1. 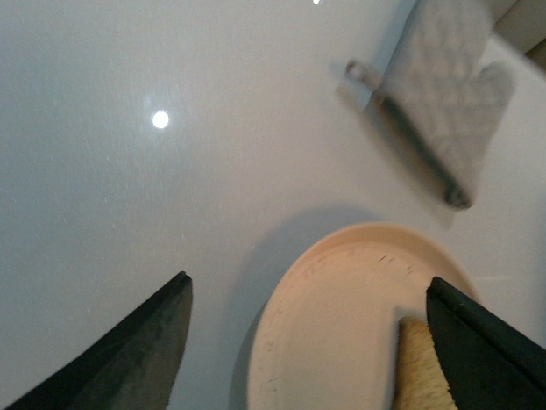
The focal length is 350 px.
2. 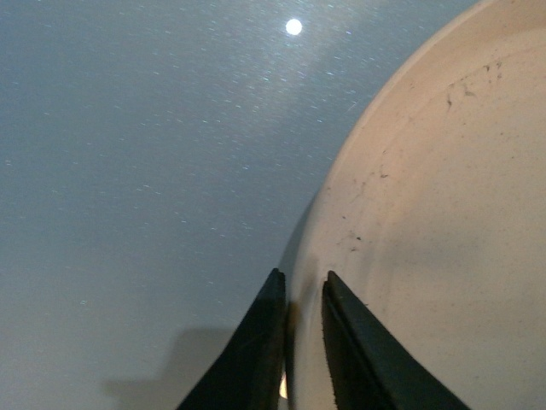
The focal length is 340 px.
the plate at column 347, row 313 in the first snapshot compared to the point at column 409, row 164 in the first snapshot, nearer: the plate at column 347, row 313 in the first snapshot
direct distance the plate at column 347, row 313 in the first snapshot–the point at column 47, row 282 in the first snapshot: 20.1 centimetres
